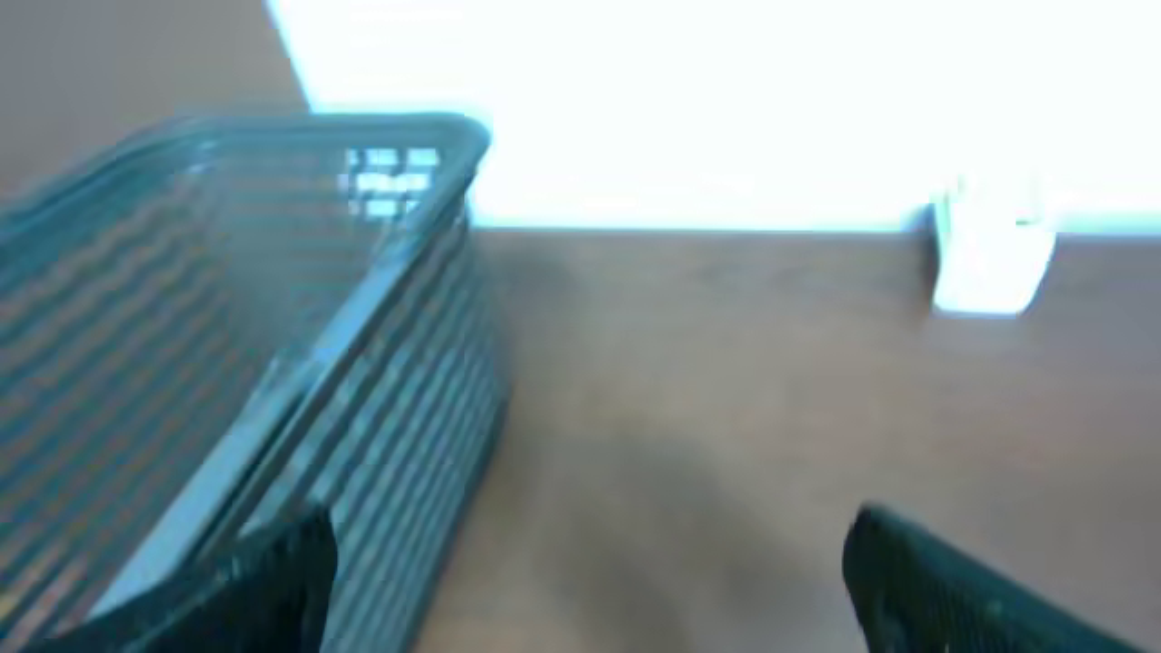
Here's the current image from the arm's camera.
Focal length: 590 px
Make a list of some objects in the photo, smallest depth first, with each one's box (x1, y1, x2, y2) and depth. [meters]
1. gray plastic basket: [0, 114, 508, 651], 0.492 m
2. white container: [932, 176, 1056, 317], 0.530 m

